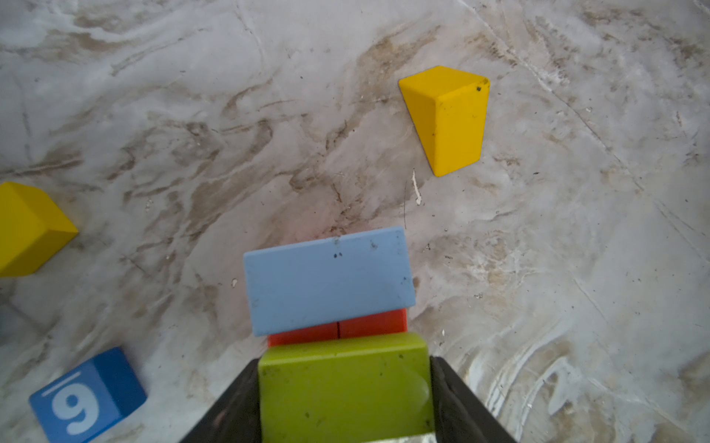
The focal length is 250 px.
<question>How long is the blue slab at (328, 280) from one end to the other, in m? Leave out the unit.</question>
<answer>0.060</answer>
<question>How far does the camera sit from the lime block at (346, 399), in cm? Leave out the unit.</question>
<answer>8.4</answer>
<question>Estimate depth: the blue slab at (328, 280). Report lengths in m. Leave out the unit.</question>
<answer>0.092</answer>
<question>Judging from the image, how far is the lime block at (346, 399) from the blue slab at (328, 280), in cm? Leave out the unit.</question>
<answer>3.7</answer>
